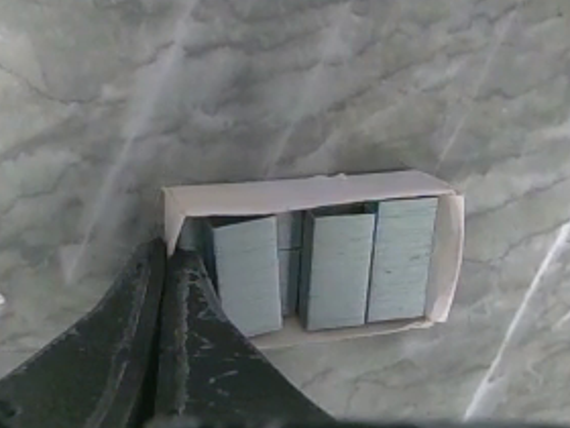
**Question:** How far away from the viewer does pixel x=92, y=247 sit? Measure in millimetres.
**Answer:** 150 millimetres

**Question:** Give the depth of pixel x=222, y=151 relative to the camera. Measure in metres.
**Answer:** 0.152 metres

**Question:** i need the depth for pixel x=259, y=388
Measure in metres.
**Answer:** 0.084 metres

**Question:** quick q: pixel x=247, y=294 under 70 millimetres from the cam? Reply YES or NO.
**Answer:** NO

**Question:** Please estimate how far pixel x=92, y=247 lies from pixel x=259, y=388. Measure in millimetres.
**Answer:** 75 millimetres

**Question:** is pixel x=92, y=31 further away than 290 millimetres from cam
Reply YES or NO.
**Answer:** NO

